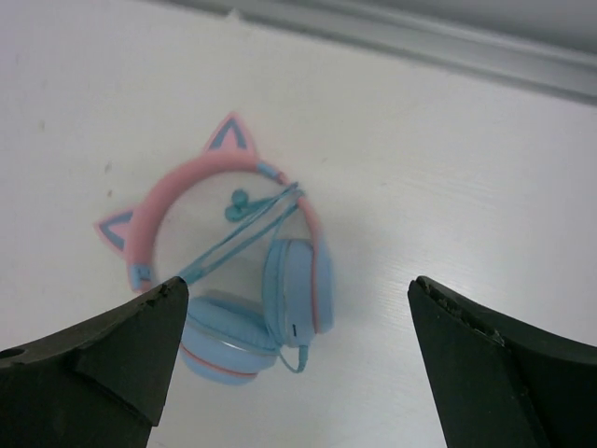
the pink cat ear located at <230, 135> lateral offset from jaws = 65 mm left.
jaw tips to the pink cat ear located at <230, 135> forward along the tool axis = 229 mm.
